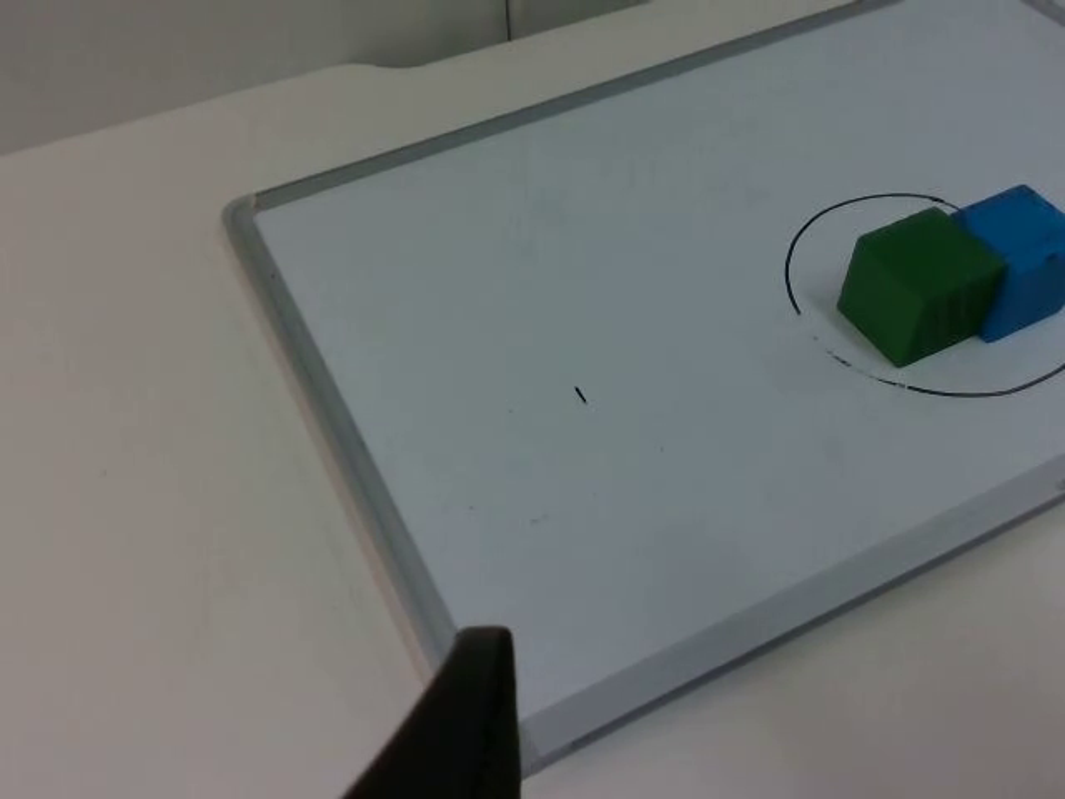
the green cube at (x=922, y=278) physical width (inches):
2.9
